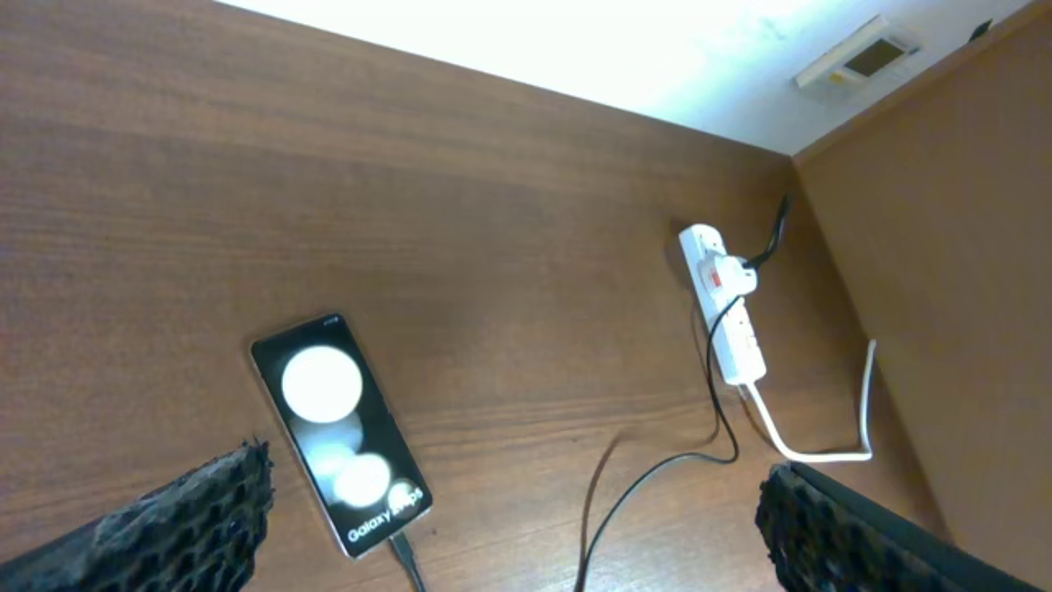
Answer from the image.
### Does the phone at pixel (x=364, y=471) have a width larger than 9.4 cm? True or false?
False.

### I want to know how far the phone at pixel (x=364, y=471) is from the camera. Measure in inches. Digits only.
14.9

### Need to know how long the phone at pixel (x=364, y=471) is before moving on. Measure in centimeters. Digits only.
16.3

